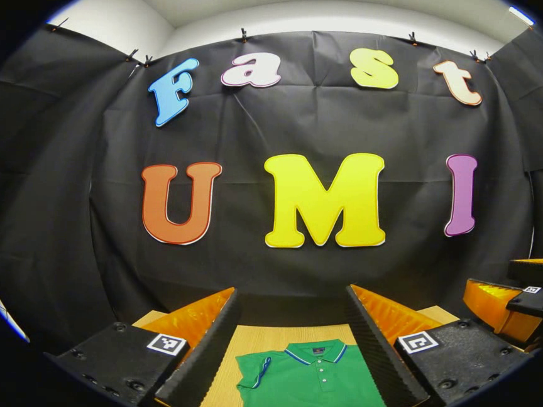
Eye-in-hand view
the black cloth wall @ (310,121) range from camera	21in
viewer distance to the light wooden table @ (247,341)	18in
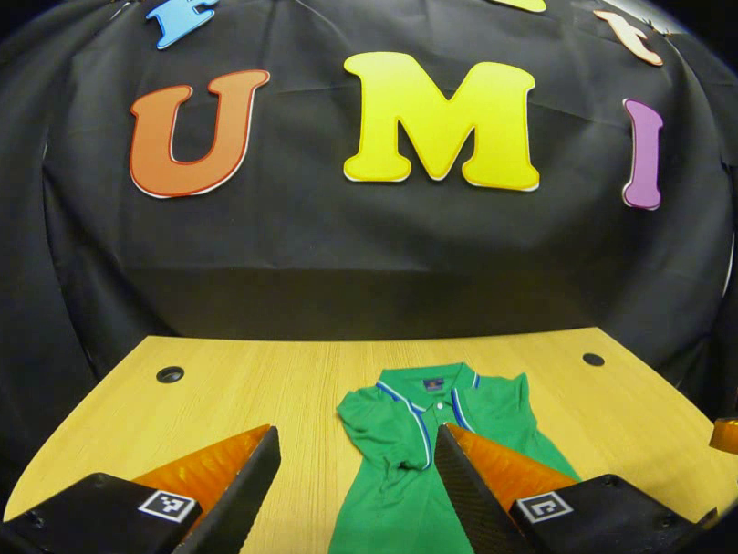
the point at (356,153) range from camera	16in
viewer distance to the point at (273,120)	15in
